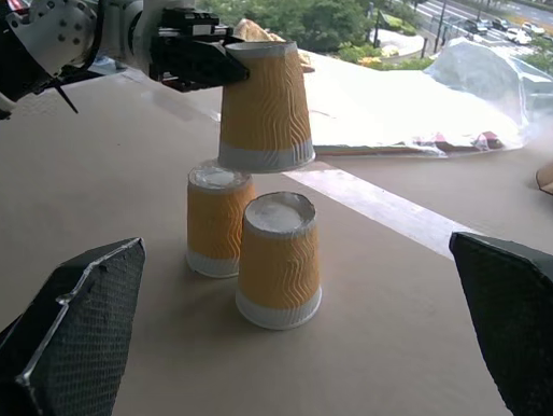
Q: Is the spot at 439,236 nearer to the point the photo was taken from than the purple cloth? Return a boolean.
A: Purple cloth not visible
Q: How far into the scene is the spot at 343,373, counting from the camera? Give it in centimetres.
A: 29.1
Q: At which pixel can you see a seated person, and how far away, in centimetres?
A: Not in view
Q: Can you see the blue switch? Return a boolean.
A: False
